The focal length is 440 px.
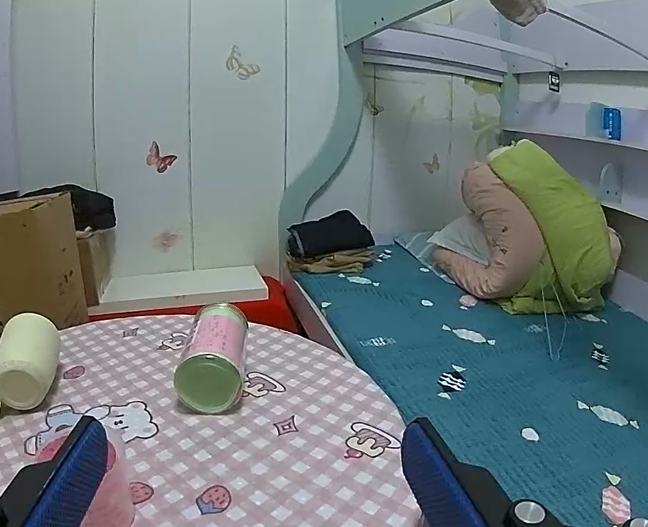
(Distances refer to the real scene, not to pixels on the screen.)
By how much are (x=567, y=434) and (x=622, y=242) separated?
1.040 meters

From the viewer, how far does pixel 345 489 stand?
0.318 meters

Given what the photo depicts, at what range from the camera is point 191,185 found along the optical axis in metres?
1.737

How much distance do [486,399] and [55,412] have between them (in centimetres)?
87.2

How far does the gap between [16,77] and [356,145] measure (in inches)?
58.87

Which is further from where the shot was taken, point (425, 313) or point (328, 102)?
point (328, 102)

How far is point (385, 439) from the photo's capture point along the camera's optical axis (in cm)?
38.2

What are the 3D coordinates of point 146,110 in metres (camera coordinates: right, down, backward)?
(-0.687, -0.635, -1.594)

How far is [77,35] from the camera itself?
1.406 meters

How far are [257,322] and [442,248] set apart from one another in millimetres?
790

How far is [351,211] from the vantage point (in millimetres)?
1983

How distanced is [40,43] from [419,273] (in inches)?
71.66

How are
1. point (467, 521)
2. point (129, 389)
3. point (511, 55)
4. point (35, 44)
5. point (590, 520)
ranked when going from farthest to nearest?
point (511, 55) → point (35, 44) → point (590, 520) → point (129, 389) → point (467, 521)

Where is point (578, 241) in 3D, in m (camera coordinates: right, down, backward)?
(0.880, -0.094, -1.328)

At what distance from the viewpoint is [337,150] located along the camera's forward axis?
1860 mm

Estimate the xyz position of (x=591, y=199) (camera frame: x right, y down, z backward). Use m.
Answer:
(0.999, -0.257, -1.400)

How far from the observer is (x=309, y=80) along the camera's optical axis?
1.763m

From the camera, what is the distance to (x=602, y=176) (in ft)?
4.652

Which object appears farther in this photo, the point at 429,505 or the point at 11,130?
the point at 11,130

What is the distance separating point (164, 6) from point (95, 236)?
988 mm

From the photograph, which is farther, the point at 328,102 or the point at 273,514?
the point at 328,102

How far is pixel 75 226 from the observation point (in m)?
1.370

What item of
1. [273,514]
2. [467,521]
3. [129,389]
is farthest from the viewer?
[129,389]
